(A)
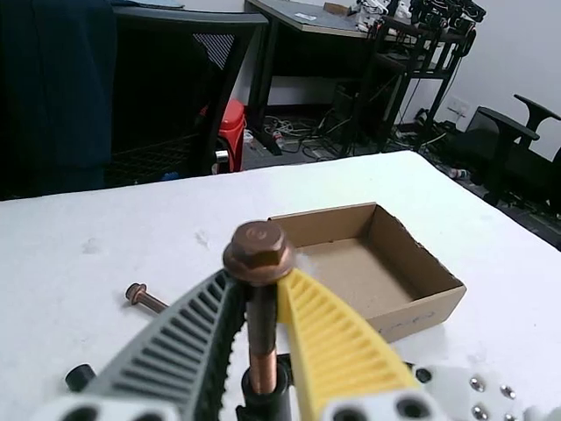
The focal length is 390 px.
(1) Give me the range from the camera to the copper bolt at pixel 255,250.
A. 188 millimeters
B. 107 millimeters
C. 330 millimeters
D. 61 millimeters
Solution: B.
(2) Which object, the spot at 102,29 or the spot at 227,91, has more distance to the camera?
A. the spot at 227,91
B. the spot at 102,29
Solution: A.
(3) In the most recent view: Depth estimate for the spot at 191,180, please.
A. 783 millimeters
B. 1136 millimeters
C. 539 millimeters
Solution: C.
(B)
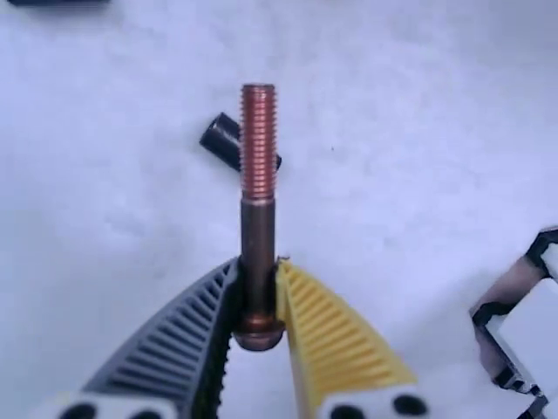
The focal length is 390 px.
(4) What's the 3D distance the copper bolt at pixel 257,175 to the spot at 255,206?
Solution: 9 millimeters
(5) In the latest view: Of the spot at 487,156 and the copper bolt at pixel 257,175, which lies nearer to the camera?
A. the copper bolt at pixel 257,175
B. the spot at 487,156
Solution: A.
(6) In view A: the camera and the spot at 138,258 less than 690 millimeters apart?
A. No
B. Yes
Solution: B.
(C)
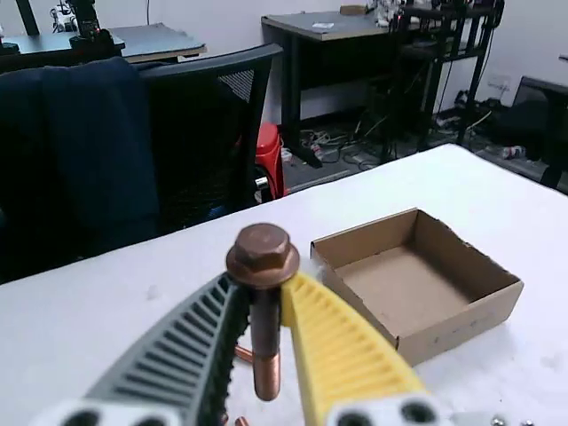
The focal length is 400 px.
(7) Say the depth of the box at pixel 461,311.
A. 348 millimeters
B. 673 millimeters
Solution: A.
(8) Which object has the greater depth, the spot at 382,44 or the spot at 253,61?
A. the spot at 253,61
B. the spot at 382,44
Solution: B.
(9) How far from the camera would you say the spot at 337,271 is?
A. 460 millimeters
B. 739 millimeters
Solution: A.
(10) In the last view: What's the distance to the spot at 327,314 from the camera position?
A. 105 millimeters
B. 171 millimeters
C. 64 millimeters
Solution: A.
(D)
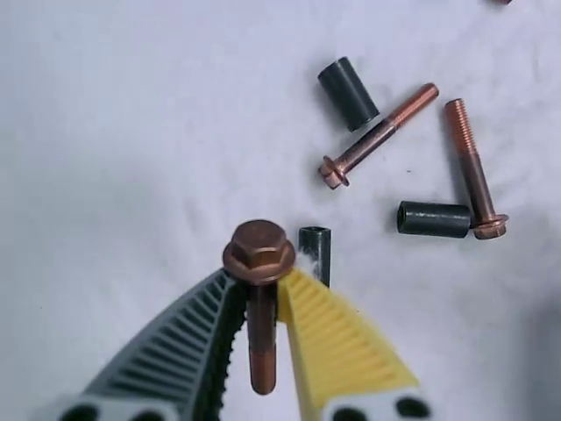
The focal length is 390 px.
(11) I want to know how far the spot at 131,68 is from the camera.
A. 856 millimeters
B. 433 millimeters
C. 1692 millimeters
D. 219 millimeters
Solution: D.
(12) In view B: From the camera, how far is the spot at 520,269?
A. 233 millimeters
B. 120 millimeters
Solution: A.
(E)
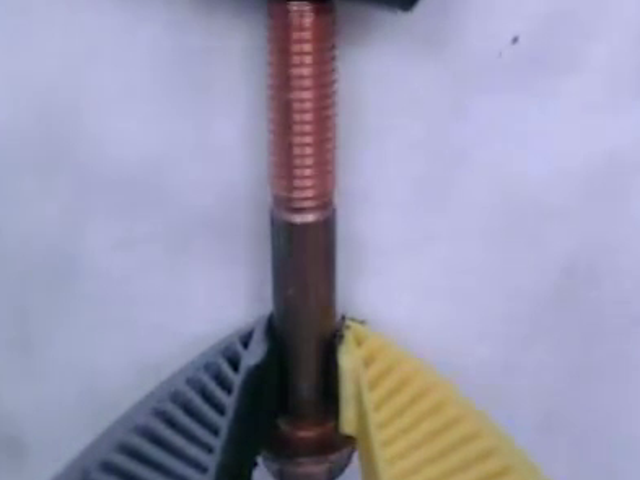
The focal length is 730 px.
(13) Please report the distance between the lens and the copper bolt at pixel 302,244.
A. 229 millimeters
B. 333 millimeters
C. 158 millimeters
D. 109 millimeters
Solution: D.
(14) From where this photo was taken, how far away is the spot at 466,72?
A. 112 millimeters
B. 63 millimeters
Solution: A.
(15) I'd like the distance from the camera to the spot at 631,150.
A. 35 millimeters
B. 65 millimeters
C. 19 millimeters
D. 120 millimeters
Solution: D.
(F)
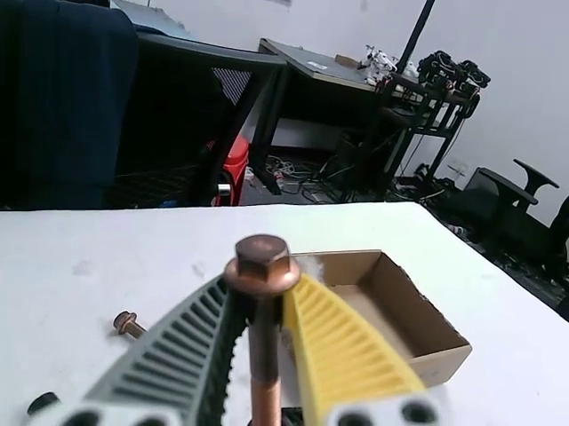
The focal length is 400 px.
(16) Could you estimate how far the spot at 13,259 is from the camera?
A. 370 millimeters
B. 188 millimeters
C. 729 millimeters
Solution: A.
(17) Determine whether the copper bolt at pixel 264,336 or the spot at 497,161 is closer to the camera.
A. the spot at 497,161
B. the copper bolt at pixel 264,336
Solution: B.
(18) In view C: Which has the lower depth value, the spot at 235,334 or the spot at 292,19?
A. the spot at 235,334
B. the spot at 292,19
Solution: A.
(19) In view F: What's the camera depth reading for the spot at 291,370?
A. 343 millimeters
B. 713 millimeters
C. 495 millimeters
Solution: A.
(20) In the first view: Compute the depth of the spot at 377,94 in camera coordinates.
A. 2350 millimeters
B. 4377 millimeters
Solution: A.
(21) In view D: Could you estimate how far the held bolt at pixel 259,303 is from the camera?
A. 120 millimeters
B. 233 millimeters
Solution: A.
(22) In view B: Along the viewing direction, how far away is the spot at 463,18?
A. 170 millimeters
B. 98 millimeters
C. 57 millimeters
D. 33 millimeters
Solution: A.
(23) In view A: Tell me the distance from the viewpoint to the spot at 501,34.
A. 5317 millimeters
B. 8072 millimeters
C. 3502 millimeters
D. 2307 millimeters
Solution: D.
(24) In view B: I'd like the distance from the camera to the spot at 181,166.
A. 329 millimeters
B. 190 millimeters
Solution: B.
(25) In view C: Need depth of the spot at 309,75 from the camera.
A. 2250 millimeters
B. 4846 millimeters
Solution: A.
